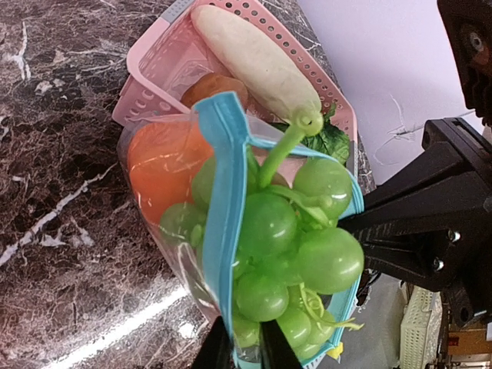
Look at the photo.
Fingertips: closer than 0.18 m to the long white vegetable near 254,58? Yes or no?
No.

